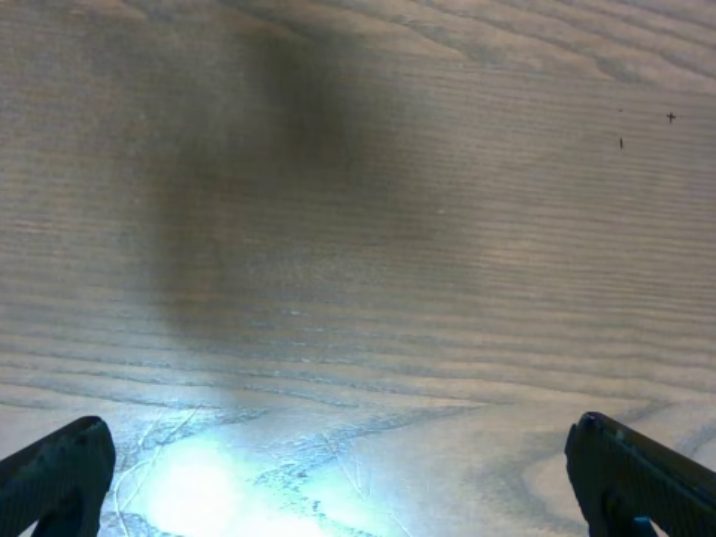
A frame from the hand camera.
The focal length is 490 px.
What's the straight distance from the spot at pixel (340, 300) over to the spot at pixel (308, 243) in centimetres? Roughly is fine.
I get 3 cm.

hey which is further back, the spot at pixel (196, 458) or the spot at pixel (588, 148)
Farther: the spot at pixel (588, 148)

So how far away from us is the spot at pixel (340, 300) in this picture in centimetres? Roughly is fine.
Its depth is about 23 cm.

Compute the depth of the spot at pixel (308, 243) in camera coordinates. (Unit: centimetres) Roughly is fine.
About 23 cm.

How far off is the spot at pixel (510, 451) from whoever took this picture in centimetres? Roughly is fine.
The depth is 25 cm.

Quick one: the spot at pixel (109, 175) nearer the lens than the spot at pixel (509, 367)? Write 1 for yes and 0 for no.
1

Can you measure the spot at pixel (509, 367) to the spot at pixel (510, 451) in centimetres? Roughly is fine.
The distance is about 4 cm.

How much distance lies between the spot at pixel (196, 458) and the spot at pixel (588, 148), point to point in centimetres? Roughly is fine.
That's roughly 26 cm.

